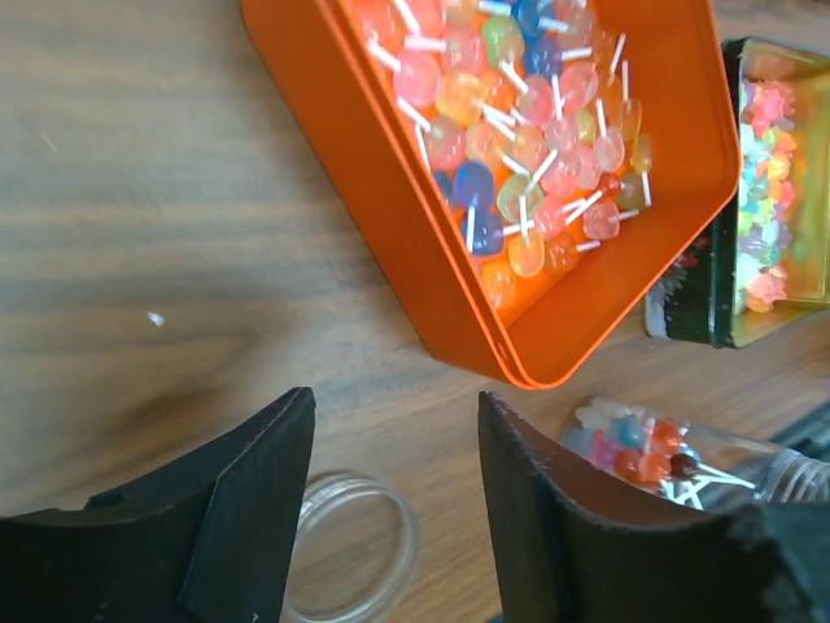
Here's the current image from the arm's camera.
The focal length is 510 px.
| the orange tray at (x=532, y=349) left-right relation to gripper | right |
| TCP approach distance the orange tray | 5.9 centimetres |
